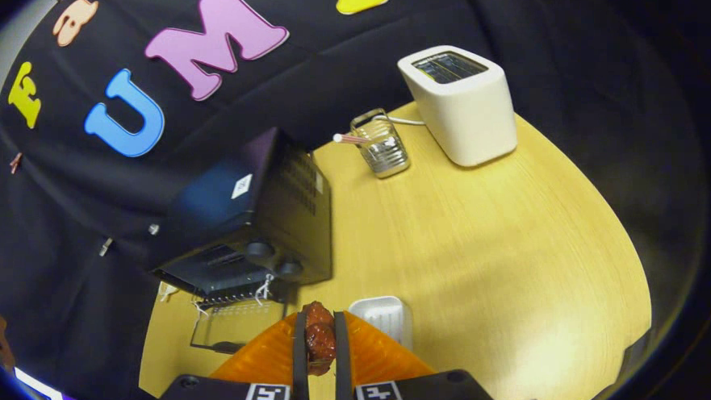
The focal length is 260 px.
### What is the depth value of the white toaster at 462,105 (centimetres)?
Around 30.4 centimetres

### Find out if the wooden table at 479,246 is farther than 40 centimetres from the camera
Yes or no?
No

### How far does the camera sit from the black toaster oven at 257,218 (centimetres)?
Around 29.3 centimetres

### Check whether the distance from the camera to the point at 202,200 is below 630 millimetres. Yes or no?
Yes

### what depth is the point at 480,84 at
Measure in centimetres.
Around 27.9 centimetres

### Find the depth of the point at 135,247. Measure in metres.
Around 0.948 metres

